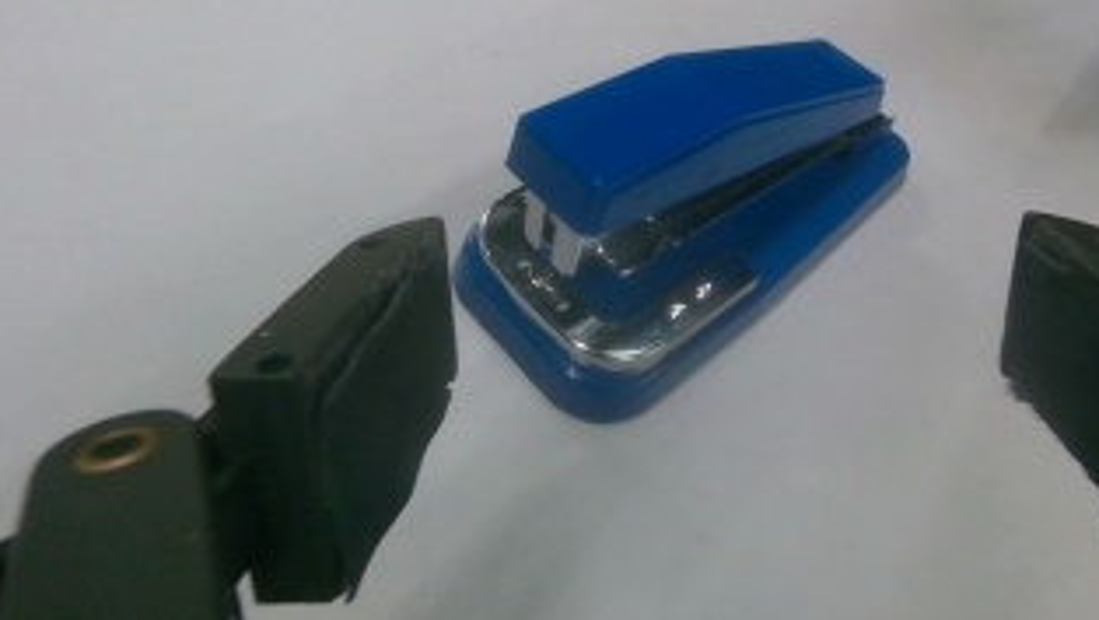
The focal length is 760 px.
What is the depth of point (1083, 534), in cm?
16.4
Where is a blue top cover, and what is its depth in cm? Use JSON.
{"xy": [687, 120], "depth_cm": 14.6}
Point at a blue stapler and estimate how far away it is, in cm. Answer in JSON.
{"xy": [701, 169], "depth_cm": 15.2}
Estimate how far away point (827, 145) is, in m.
0.203
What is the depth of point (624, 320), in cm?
15.9
